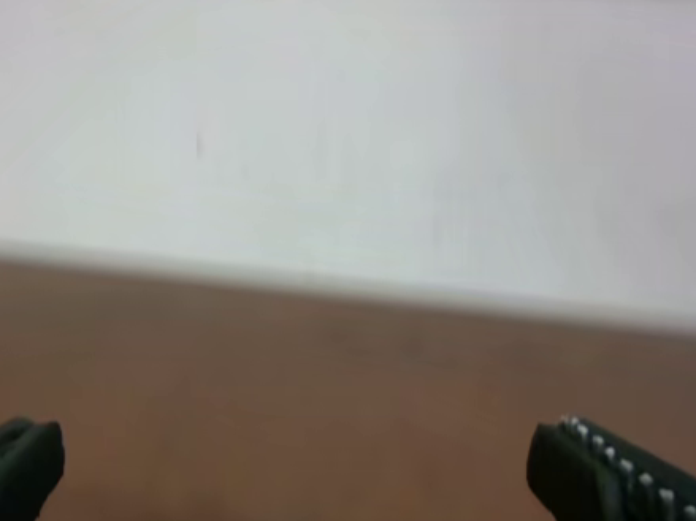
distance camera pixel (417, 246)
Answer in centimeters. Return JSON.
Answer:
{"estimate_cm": 61.8}
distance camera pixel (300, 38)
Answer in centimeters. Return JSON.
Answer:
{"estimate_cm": 54.6}
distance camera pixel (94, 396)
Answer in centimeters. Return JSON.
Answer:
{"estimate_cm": 40.2}
